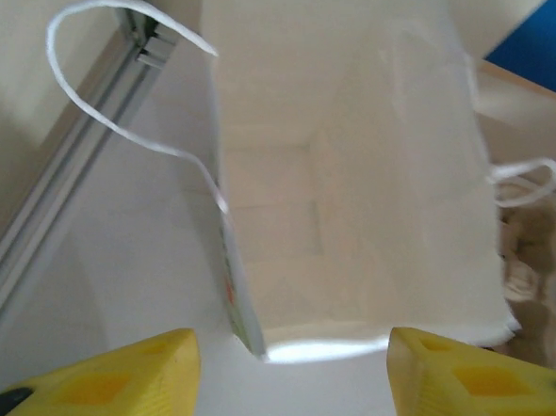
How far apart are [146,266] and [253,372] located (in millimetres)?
155

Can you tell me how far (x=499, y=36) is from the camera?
13.70 inches

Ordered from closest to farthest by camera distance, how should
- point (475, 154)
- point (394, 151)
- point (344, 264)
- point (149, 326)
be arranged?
point (475, 154) < point (394, 151) < point (149, 326) < point (344, 264)

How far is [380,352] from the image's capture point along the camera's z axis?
404 mm

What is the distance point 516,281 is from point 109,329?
16.43 inches

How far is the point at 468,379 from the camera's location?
0.069 meters

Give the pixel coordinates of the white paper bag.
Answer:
(352, 172)

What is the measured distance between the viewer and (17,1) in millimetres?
315

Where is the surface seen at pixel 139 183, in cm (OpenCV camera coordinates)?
(-15.3, -2.7, 41.1)

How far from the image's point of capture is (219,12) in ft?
0.771

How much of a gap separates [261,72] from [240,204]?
0.162 meters

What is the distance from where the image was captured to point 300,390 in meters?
0.381

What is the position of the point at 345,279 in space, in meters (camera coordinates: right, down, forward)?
(0.077, 0.081, 0.420)

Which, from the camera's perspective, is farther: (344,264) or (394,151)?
(344,264)

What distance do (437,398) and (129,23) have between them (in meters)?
0.538

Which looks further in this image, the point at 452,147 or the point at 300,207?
the point at 300,207

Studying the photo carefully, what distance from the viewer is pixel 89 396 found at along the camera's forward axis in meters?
0.071

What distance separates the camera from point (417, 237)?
0.228m
